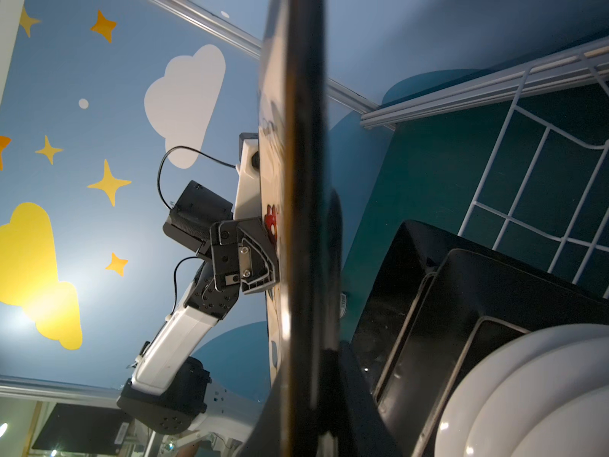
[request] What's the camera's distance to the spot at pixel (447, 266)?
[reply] 20.5 cm.
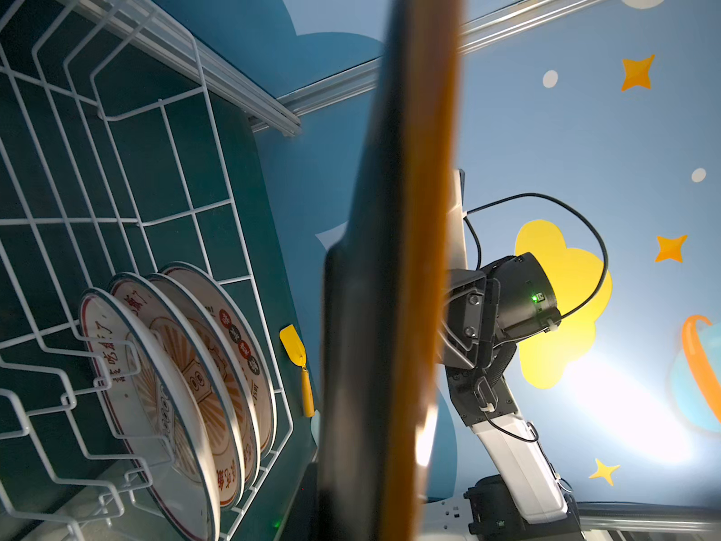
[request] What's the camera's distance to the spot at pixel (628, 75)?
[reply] 60.0 cm.
